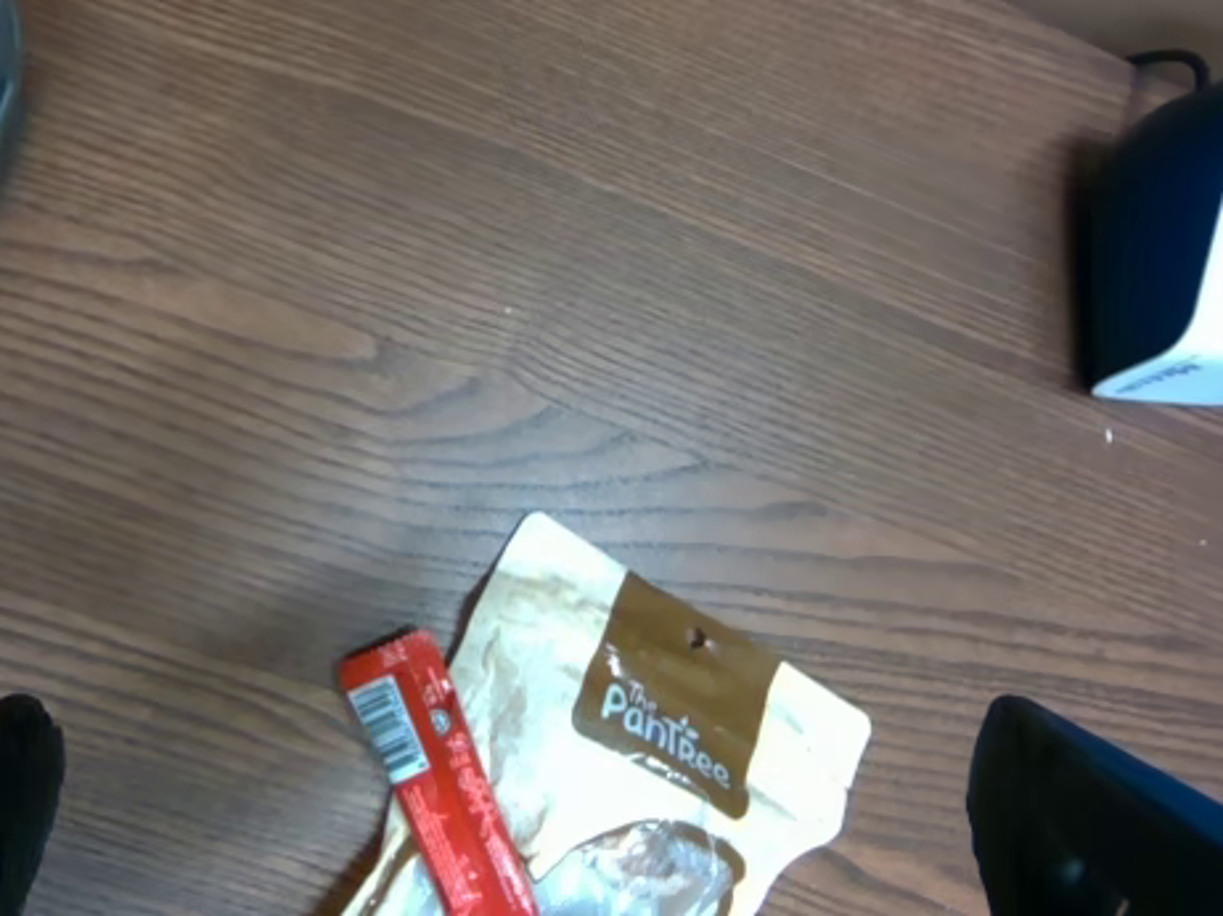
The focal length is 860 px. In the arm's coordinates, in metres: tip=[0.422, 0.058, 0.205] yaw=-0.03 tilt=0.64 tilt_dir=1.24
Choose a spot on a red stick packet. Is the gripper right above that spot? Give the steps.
Red stick packet: at (395, 676)
Spot straight below the gripper: (366, 629)
Error right in the image ≈ 0.009 m
Error up in the image ≈ -0.015 m
Image right, in the arm's axes = (cos(yaw), sin(yaw)) = (cos(-0.03), sin(-0.03)) = (1.000, -0.030)
Image up, in the arm's axes = (-sin(yaw), cos(yaw)) = (0.030, 1.000)
Move = error right * image right + error up * image up = 0.009 * (1.000, -0.030) + (-0.015) * (0.030, 1.000) = (0.009, -0.015) m
Goal = tip + move = (0.422, 0.058) + (0.009, -0.015) = (0.431, 0.043) m
Distance to move = sqrt(0.009^2 + (-0.015)^2) = 0.017 m
Lined up (within 0.02 m)? 0.017 < 0.02, so yes
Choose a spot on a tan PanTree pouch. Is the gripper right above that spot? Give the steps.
Tan PanTree pouch: at (671, 753)
Spot straight below the gripper: (366, 629)
Error right in the image ≈ 0.100 m
Error up in the image ≈ -0.040 m
Image right, in the arm's axes = (cos(yaw), sin(yaw)) = (cos(-0.03), sin(-0.03)) = (1.000, -0.030)
Image up, in the arm's axes = (-sin(yaw), cos(yaw)) = (0.030, 1.000)
Move = error right * image right + error up * image up = 0.100 * (1.000, -0.030) + (-0.040) * (0.030, 1.000) = (0.099, -0.043) m
Goal = tip + move = (0.422, 0.058) + (0.099, -0.043) = (0.521, 0.015) m
Distance to move = sqrt(0.099^2 + (-0.043)^2) = 0.108 m
Lined up (within 0.02 m)? 0.108 >= 0.02, so no
